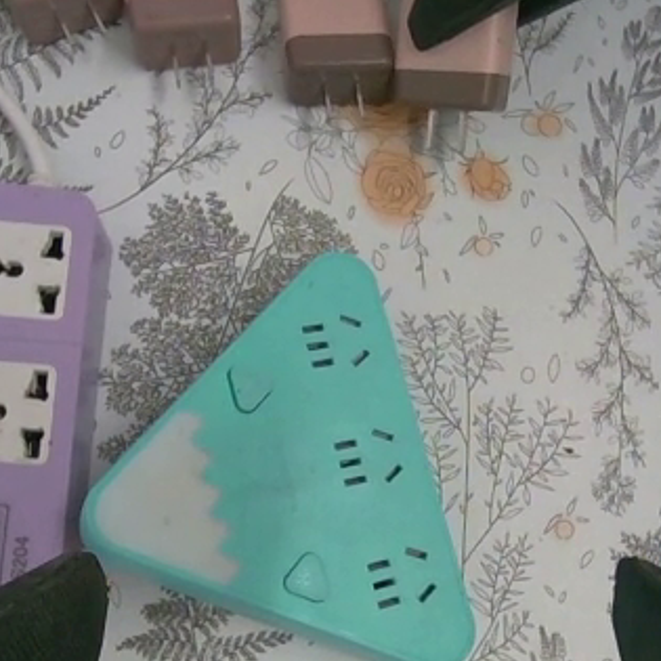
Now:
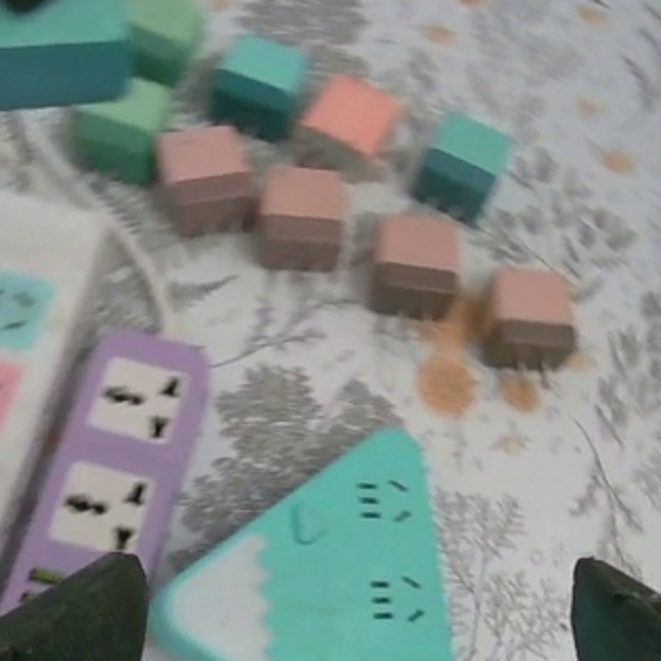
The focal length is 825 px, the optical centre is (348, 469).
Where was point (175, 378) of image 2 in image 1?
[56, 234]
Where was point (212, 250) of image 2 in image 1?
[79, 57]
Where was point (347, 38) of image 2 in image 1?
out of view
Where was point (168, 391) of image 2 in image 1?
[51, 251]
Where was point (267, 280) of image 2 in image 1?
[154, 85]
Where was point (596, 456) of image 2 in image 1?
[586, 242]
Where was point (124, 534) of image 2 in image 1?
[34, 436]
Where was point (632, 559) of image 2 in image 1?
[640, 358]
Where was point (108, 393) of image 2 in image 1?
out of view
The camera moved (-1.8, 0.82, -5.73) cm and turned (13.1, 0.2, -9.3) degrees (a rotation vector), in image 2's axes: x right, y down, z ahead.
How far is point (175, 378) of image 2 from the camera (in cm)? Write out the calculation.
In image 1: (56, 234)
Lens distortion: small
With the camera's turn undone = (56, 234) rotated by (-13.1, -0.2, 9.3) degrees = (91, 386)
Parallax in x = 91 − 175 = -84 px
Pixels from centre = 91 − 348 = -257 px
Depth = (focal length × move right − pixels from centre × move ahead) / parallax = (825 × (-1.8) − (-257) × (-5.73)) / (-84) = (-1485 − 1472.61) / (-84) = -2957.61 / (-84) = 35.2 cm
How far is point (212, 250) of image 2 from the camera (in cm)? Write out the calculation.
In image 1: (79, 57)
Lens distortion: small
With the camera's turn undone = (79, 57) rotated by (-13.1, -0.2, 9.3) degrees = (149, 237)
Parallax in x = 149 − 212 = -63 px
Pixels from centre = 149 − 348 = -199 px
Depth = (focal length × move right − pixels from centre × move ahead) / parallax = (825 × (-1.8) − (-199) × (-5.73)) / (-63) = (-1485 − 1140.27) / (-63) = -2625.27 / (-63) = 41.7 cm
